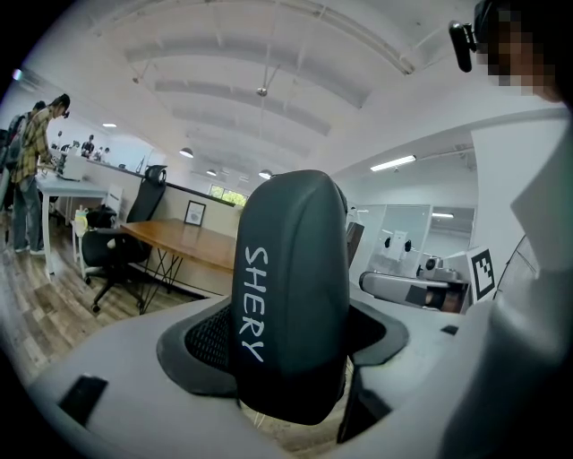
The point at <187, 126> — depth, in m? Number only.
3.6
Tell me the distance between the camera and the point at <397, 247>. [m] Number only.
2.6
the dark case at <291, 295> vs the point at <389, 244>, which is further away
point at <389, 244>
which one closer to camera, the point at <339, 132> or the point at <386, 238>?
point at <339, 132>
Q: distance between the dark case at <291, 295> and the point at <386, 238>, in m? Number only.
3.8
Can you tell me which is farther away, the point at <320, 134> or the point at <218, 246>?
point at <320, 134>
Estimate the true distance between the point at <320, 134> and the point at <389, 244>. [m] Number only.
3.4
